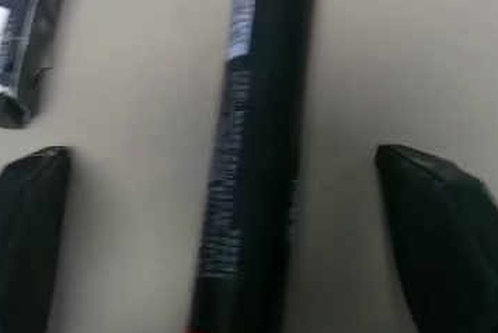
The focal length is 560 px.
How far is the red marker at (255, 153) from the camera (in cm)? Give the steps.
Real span ≈ 1.7 cm
Opposite edges: (214, 150), (299, 157)
Span in pixels = √((299 − 214)² + (157 − 150)²) = 85 px
Depth = focal length × real span / span in pixels = 560 × 1.7 / 85 = 11.2 cm
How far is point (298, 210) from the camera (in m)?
0.117
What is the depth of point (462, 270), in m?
0.087
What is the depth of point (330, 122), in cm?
12.3
